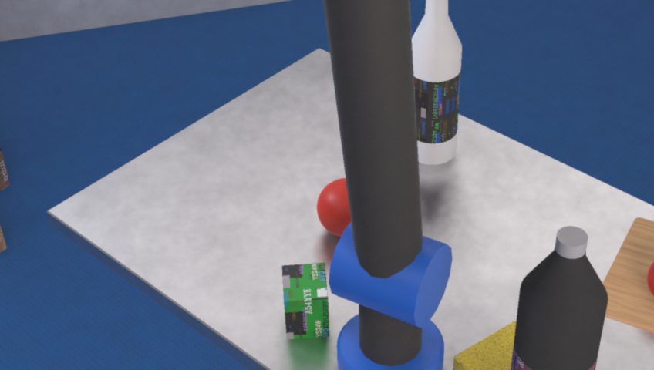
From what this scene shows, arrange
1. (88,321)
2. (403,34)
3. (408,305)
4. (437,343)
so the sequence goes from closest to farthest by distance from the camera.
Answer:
(403,34)
(408,305)
(437,343)
(88,321)

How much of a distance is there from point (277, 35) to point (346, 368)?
2.486 meters

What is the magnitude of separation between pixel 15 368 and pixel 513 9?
6.867ft

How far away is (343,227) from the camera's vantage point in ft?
4.898

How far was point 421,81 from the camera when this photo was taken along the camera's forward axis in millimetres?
1568

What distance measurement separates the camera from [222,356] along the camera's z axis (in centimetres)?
256.9

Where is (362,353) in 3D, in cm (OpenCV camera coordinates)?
(4.2, 20.3, 131.9)

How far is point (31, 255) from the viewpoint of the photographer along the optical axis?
2.862 m

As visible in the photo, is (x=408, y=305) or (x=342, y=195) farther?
(x=342, y=195)

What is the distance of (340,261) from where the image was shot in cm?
122.9

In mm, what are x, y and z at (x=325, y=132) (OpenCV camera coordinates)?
(-3, -82, 1727)

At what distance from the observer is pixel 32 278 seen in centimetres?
279.4

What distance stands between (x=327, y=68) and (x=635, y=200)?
1.894 ft

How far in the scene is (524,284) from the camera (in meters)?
1.114

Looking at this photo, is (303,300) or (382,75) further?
(303,300)

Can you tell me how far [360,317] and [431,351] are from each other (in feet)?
0.335

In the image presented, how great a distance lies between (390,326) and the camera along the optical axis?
4.129 ft
